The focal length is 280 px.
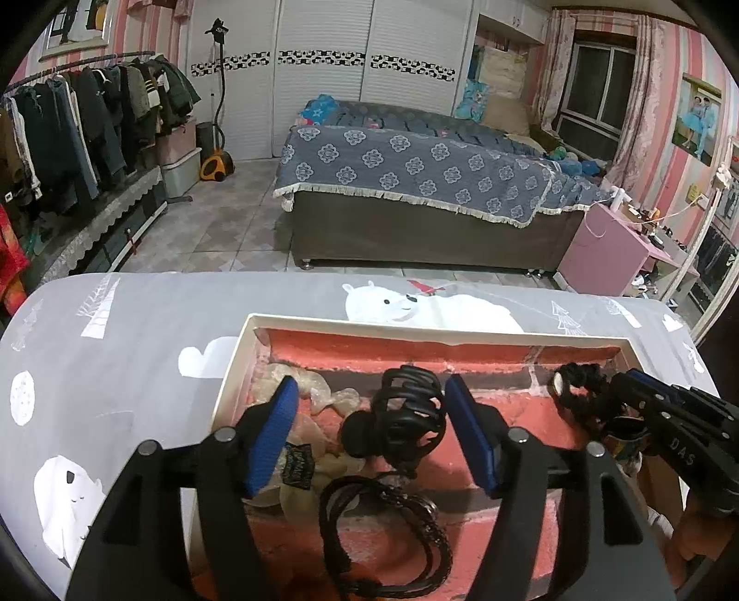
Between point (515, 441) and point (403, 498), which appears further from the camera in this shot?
point (403, 498)

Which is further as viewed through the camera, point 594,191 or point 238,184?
point 238,184

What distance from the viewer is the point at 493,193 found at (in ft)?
3.87

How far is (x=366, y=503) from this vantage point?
12.3 cm

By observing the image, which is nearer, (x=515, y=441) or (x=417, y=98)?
(x=515, y=441)

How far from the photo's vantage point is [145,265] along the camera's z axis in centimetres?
132.0

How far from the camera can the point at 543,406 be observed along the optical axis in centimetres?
17.4

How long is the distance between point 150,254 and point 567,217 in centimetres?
252.6

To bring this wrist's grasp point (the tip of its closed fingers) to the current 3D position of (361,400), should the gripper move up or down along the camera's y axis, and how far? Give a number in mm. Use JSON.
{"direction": "down", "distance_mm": 25}

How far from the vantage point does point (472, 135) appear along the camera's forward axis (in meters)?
2.18

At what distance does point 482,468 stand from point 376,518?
0.287 feet

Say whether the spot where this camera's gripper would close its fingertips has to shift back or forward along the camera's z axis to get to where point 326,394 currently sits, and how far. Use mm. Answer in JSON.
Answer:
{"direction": "forward", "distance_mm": 24}

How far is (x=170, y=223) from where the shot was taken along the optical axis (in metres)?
1.65

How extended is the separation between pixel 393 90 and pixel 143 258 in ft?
8.92

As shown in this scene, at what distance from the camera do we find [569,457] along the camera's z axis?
0.200ft

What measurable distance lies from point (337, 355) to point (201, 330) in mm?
108

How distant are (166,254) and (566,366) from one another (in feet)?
6.20

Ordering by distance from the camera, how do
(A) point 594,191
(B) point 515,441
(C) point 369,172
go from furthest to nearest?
(A) point 594,191, (C) point 369,172, (B) point 515,441

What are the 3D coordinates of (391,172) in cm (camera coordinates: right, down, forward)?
(9.2, -53.8, 108.5)

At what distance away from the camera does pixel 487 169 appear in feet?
3.60

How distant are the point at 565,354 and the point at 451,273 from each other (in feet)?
4.53

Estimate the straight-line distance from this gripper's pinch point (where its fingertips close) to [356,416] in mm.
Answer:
29

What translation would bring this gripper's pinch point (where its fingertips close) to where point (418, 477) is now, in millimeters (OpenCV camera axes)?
(28, 63, 6)

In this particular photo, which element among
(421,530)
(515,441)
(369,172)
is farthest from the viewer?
(369,172)

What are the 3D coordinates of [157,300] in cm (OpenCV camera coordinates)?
(-18.8, -0.2, 20.1)

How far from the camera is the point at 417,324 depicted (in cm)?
21.8

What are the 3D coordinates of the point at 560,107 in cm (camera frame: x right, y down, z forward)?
(211.4, -216.9, 203.0)
